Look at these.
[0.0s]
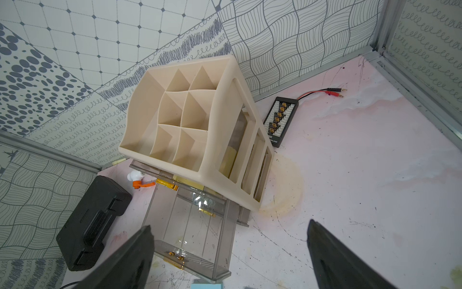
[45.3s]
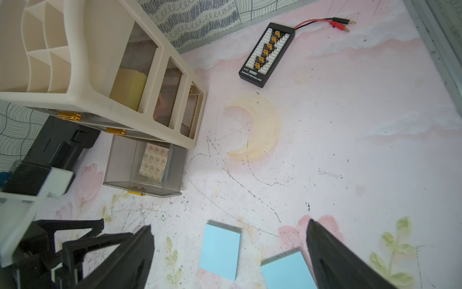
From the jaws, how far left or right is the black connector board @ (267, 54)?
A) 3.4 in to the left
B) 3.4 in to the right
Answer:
B
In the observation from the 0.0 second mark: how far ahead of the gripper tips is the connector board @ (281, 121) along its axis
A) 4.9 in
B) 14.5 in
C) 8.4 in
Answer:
B
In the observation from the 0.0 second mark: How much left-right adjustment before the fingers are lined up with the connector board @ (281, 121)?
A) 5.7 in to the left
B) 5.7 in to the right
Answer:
B
